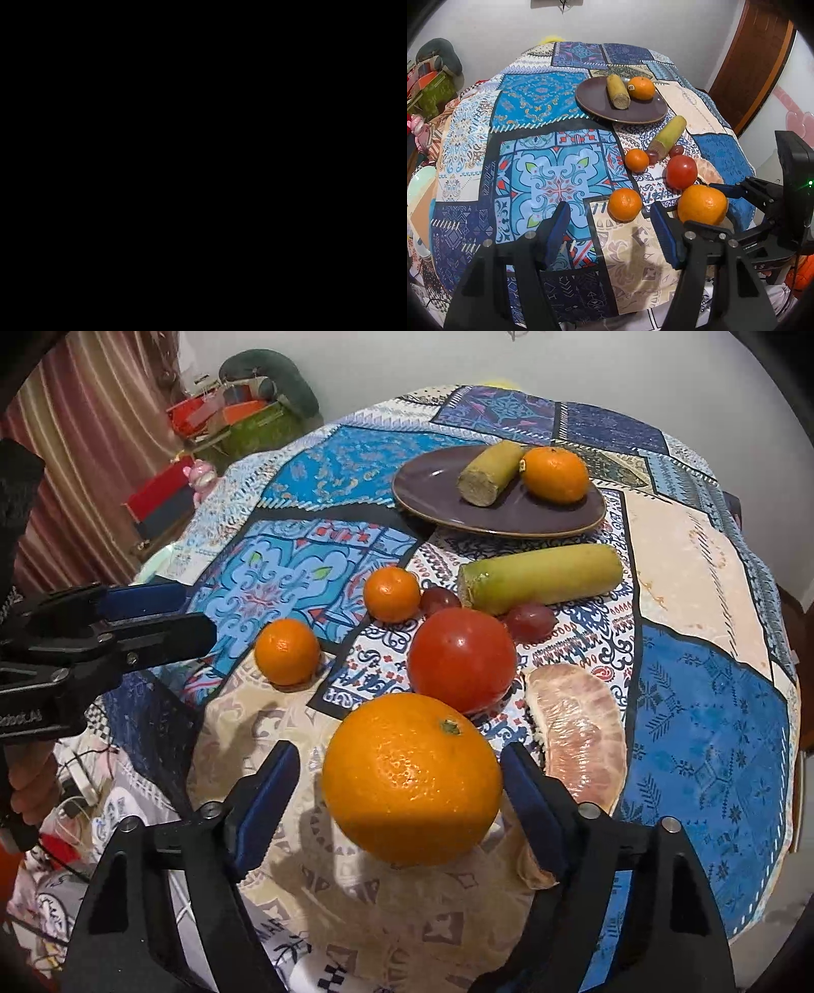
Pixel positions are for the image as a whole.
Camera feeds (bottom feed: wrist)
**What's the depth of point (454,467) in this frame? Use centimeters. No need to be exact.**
27 centimeters

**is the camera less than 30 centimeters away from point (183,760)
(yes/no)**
Yes

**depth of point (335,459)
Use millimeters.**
325 millimeters

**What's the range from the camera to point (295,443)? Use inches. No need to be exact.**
16 inches

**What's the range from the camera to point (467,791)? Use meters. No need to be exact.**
0.09 meters

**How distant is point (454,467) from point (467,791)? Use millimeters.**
310 millimeters

